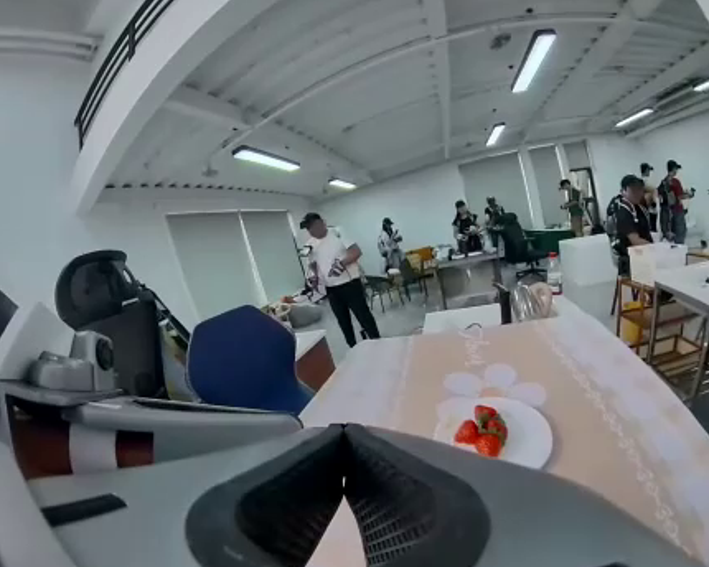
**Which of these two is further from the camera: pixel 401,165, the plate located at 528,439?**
pixel 401,165

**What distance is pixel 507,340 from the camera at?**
~49.1 cm

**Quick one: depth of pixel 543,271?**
~352.1 cm

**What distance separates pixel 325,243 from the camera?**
~227.1 cm

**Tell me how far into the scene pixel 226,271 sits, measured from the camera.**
~392.9 cm

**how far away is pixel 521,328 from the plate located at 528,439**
~32.9 cm

